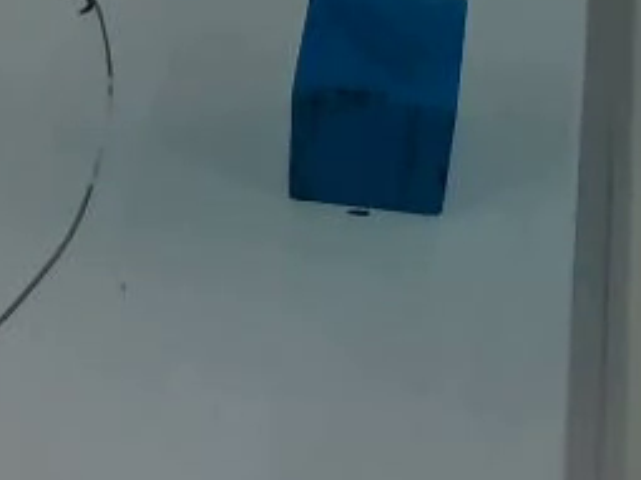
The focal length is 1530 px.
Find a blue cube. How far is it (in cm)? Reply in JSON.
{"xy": [378, 96], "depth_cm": 44.4}
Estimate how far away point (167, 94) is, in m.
0.513
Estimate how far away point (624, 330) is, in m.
0.455
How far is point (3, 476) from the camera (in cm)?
41.8
